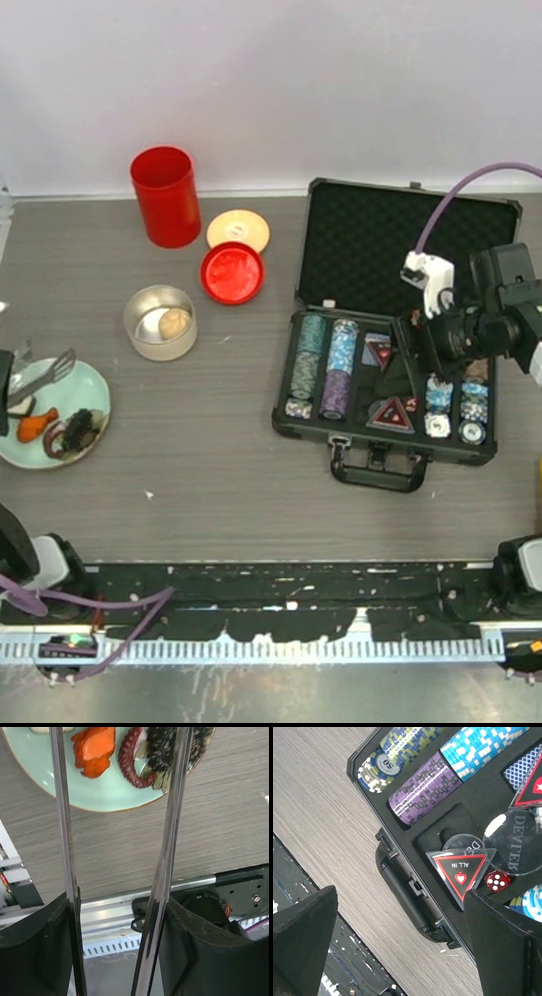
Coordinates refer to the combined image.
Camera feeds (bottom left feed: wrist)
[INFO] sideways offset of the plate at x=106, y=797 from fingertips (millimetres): 11 left
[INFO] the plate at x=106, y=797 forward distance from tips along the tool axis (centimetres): 14
